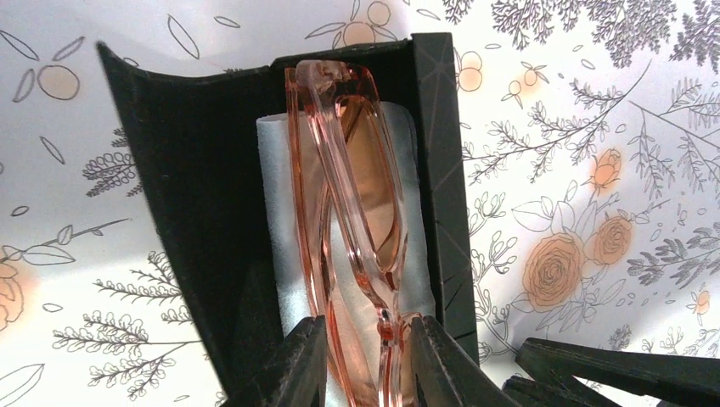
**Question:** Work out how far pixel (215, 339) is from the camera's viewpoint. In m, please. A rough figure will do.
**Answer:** Around 0.12 m

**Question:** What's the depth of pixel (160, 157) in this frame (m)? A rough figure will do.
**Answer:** Around 0.11 m

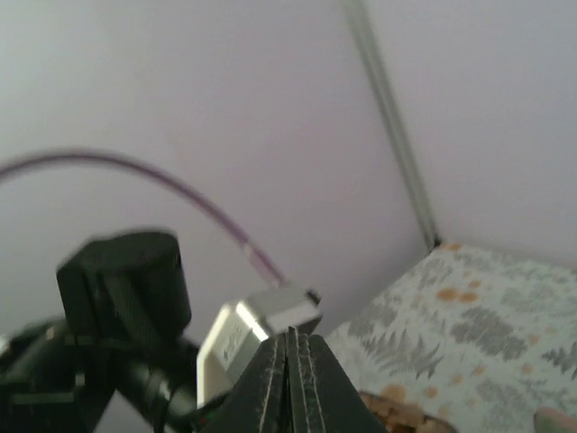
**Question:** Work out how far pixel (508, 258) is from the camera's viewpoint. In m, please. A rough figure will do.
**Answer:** Around 0.75 m

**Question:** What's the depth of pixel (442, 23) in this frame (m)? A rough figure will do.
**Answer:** Around 0.63 m

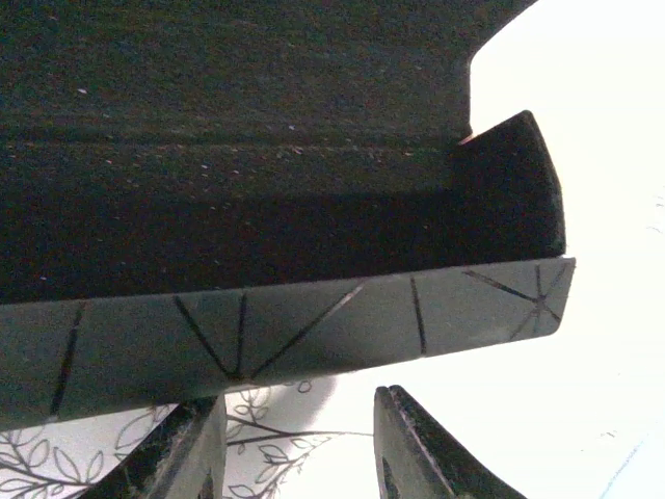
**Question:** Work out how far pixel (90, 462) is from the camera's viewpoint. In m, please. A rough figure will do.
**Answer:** Around 0.09 m

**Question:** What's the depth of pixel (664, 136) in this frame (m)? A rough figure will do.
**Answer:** Around 0.18 m

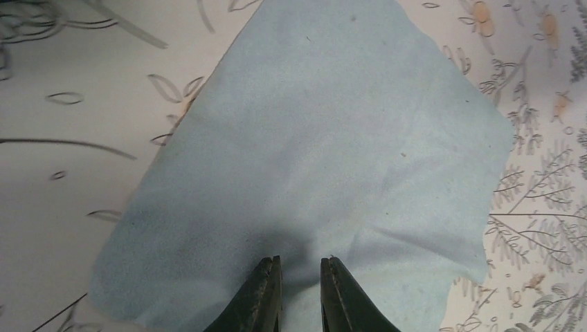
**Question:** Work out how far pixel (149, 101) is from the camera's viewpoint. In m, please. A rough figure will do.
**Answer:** Around 0.08 m

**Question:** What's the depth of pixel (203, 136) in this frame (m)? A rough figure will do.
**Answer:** Around 0.09 m

